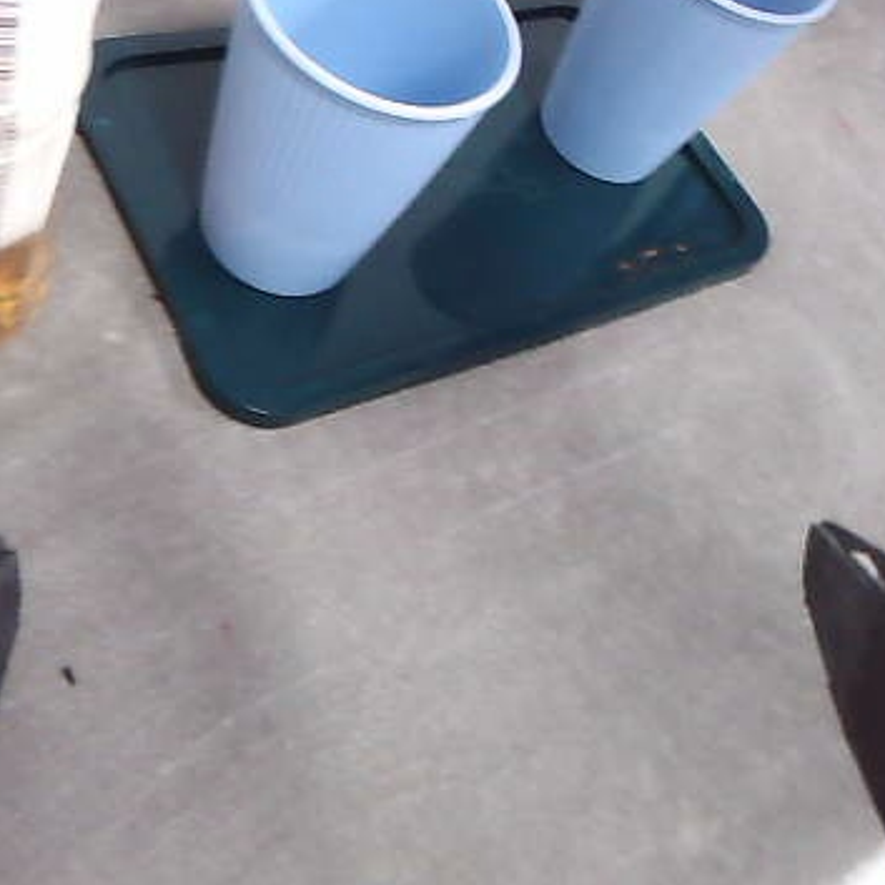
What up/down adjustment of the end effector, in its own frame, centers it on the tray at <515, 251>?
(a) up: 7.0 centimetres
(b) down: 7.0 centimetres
b
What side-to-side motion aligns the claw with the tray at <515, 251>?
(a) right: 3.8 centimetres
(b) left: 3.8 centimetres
a
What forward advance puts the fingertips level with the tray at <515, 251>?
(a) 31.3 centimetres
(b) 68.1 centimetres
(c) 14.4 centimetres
a
